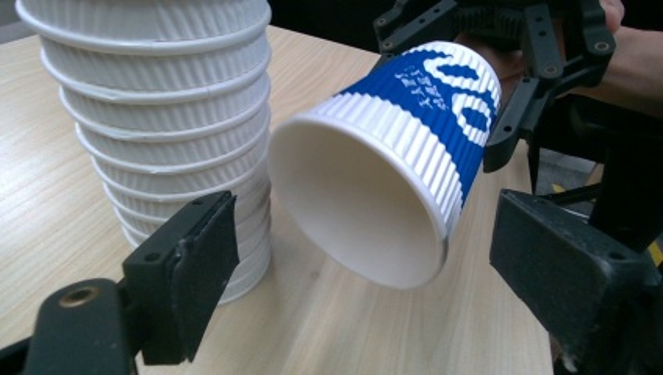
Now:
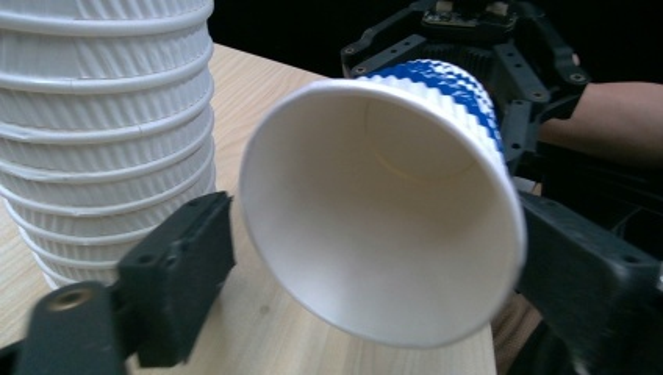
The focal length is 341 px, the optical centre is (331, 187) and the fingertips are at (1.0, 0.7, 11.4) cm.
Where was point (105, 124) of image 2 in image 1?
[178, 85]
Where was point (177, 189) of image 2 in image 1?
[238, 151]
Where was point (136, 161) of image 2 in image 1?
[204, 122]
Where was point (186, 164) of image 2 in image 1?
[247, 127]
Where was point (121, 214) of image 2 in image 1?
[190, 173]
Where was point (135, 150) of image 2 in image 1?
[203, 111]
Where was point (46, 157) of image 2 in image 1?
[129, 117]
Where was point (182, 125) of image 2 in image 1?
[243, 88]
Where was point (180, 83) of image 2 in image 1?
[243, 46]
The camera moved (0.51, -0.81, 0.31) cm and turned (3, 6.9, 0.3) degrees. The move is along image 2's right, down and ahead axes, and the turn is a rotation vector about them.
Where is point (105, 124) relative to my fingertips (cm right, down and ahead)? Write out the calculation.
In image 1: (178, 85)
Lens distortion: small
Without the rotation = (178, 85) rotated by (-3, -6.9, -0.3) degrees = (128, 99)
Parallax in y = 99 - 124 = -25 px
Pixels from centre = 99 - 187 = -88 px
Depth = (focal length * move down - pixels from centre * move ahead) / parallax = (341 * (-0.81) - (-88) * 0.31) / (-25) = (-276.21 - (-27.28)) / (-25) = -248.93 / (-25) = 10.0 cm
Right of the camera = (x - centre x) * depth / focal length = (105 - 331) * 10.0 / 341 = -6.6 cm
Down from the camera = (y - centre y) * depth / focal length = (124 - 187) * 10.0 / 341 = -1.8 cm
From the fingertips = (right, down, depth) - fingertips = (-6.6, -1.8, 10.0) - (1.0, 0.7, 11.4) = (-7.6, -2.5, -1.4) cm
Between the fingers? no
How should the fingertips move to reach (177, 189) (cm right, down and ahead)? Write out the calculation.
In image 1: (238, 151)
Lens distortion: small
Without the rotation = (238, 151) rotated by (-3, -6.9, -0.3) degrees = (192, 168)
Parallax in y = 168 - 189 = -21 px
Pixels from centre = 168 - 187 = -19 px
Depth = (focal length * move down - pixels from centre * move ahead) / parallax = (341 * (-0.81) - (-19) * 0.31) / (-21) = (-276.21 - (-5.89)) / (-21) = -270.32 / (-21) = 12.9 cm
Right of the camera = (x - centre x) * depth / focal length = (177 - 331) * 12.9 / 341 = -5.8 cm
Down from the camera = (y - centre y) * depth / focal length = (189 - 187) * 12.9 / 341 = 0.1 cm
From the fingertips = (right, down, depth) - fingertips = (-5.8, 0.1, 12.9) - (1.0, 0.7, 11.4) = (-6.8, -0.6, 1.5) cm
Between the fingers? no
